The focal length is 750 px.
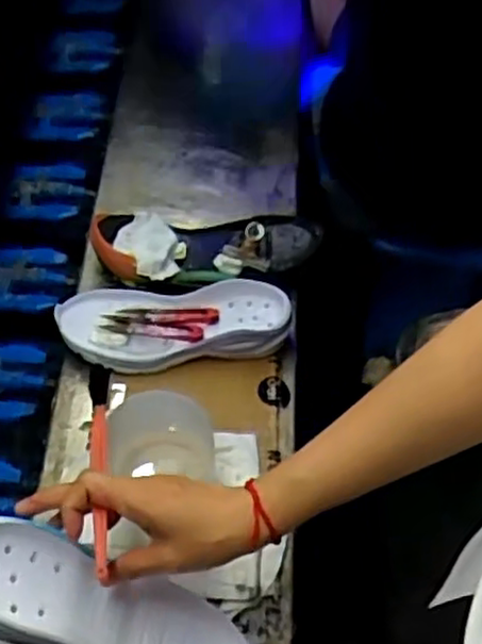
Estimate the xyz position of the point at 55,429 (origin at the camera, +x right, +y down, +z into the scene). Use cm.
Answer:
(-18.3, 10.6, 72.9)

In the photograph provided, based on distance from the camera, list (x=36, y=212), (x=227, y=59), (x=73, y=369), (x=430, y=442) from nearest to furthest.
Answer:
(x=430, y=442), (x=73, y=369), (x=36, y=212), (x=227, y=59)

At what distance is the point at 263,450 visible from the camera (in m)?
0.71

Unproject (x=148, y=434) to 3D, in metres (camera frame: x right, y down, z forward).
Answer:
(-0.085, 0.104, 0.687)

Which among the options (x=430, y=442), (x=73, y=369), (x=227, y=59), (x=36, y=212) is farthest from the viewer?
(x=227, y=59)

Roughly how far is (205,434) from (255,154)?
449 mm

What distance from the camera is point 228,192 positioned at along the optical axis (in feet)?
3.10

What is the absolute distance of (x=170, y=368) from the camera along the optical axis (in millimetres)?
759

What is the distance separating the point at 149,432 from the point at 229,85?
67.8cm

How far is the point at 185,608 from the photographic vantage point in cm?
54.2

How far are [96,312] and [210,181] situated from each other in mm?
268

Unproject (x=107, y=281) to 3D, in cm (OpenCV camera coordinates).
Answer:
(-14.8, -4.5, 84.2)

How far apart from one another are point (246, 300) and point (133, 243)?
0.461 feet

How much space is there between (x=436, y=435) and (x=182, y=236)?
46.5 cm

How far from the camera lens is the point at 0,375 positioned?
793mm

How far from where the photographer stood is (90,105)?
106.5cm

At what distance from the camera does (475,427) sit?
458 millimetres

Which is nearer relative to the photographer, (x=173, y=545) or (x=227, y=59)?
(x=173, y=545)

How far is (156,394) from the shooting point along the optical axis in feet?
2.09

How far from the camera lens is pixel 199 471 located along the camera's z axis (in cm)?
71.3

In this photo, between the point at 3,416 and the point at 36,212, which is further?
the point at 36,212

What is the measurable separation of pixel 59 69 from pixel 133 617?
925 mm

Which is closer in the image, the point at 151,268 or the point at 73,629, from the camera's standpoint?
the point at 73,629
